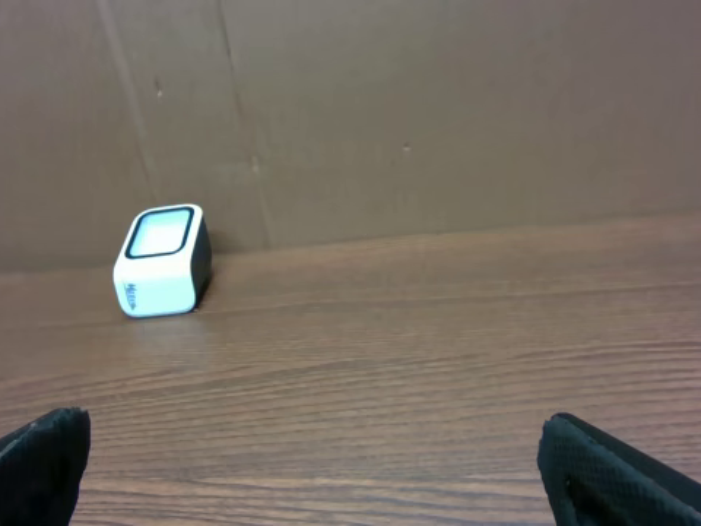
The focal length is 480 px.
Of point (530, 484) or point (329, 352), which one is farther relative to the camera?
point (329, 352)

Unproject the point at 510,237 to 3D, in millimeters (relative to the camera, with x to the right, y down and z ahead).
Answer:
(192, -31, 590)

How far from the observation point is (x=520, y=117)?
1.830 feet

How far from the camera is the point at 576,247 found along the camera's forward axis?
0.55 metres

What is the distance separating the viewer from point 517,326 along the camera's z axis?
1.408 ft

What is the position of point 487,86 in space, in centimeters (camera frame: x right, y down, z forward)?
(15.3, -19.9, 54.6)

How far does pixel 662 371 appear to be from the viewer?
360mm

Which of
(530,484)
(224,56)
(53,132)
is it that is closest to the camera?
(530,484)

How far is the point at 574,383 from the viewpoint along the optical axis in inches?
14.13

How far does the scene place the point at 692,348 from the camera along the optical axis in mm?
379

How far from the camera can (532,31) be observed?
1.702 feet

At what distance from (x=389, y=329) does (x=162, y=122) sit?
0.39 metres

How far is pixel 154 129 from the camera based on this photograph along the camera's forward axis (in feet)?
1.93

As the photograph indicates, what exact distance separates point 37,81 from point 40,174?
0.13m

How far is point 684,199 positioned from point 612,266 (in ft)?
0.57

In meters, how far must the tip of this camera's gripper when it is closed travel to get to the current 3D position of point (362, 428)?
0.26

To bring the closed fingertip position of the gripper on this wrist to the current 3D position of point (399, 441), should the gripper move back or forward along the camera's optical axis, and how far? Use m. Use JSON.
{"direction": "forward", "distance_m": 0.232}

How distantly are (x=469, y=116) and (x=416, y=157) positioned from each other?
7.5cm

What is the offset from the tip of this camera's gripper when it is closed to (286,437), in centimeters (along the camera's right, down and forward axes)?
(-3.9, 9.1, 24.4)

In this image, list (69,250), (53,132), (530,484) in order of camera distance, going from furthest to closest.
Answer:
(69,250)
(53,132)
(530,484)

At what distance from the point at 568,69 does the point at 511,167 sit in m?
0.12

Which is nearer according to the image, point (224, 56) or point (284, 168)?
point (224, 56)

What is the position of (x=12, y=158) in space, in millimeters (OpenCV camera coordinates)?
(-470, -145, 619)

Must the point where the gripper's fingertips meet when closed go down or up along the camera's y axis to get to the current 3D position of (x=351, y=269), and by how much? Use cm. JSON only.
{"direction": "up", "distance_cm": 2.7}

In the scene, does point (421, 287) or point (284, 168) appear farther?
point (284, 168)

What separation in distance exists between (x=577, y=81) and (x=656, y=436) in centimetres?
38.8

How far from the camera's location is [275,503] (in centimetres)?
29.1
